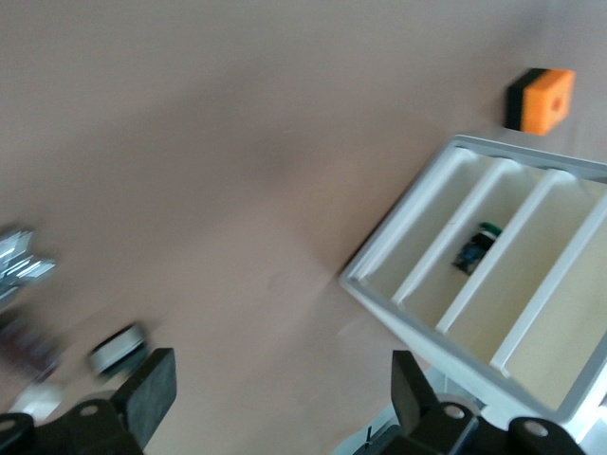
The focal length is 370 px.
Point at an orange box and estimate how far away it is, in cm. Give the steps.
Position in the image: (540, 99)
Endpoints: (531, 134), (543, 68)
Apparent size = sqrt((543 - 531)**2 + (134 - 68)**2) = 67 px
Real size ~ 10.3 cm
Distance from the camera = focal length * real size / apparent size = 370 * 10.3 / 67 = 56.9 cm
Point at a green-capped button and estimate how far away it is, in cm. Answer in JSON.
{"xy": [476, 249], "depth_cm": 52.7}
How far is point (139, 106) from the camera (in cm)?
29.3
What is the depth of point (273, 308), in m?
0.479
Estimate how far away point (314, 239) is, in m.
0.473
